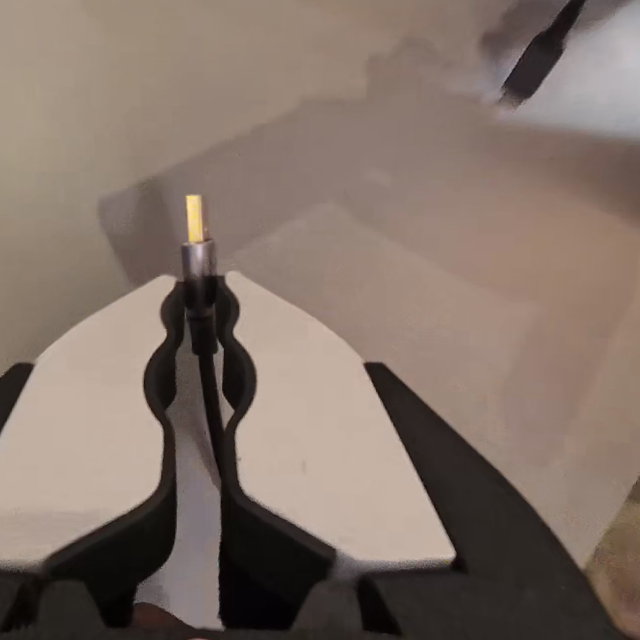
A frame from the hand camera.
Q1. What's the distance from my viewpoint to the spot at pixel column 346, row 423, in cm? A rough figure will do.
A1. Roughly 9 centimeters from the viewpoint.

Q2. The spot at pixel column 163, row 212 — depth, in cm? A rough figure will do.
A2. It's about 16 centimeters away.

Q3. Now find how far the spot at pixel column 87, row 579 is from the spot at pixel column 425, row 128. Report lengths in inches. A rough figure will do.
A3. Around 8 inches, point to point.

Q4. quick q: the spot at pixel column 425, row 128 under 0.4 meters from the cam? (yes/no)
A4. Yes.

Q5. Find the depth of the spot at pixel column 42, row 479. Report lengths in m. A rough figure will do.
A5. About 0.07 meters from the camera.

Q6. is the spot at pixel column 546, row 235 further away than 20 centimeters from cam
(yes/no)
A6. Yes.

